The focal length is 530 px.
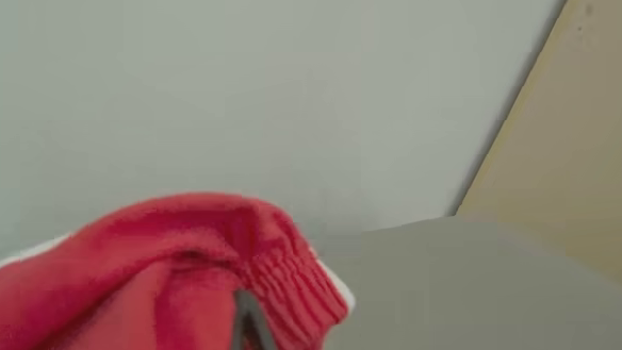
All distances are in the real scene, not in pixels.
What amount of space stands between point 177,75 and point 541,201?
67.9cm

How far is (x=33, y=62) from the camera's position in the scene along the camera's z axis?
1.633ft

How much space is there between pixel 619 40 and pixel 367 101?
38.9 cm

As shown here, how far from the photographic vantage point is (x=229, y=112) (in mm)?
672

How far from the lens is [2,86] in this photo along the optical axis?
48.6 cm

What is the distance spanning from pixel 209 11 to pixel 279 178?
0.264 m

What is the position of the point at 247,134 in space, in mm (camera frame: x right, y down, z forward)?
(-85, -53, 707)

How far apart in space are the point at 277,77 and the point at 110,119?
0.226 m

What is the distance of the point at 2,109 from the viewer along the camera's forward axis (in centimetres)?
49.3

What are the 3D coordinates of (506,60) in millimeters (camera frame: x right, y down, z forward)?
(331, -192, 1011)

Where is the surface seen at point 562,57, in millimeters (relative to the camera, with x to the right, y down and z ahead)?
(398, -181, 951)

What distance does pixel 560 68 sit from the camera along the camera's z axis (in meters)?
0.956

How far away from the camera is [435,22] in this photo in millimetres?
847

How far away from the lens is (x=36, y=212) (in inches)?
21.82

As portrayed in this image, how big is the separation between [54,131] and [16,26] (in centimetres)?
10.9

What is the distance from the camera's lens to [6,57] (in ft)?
1.576

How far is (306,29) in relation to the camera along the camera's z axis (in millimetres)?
697

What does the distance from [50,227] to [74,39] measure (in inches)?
8.25
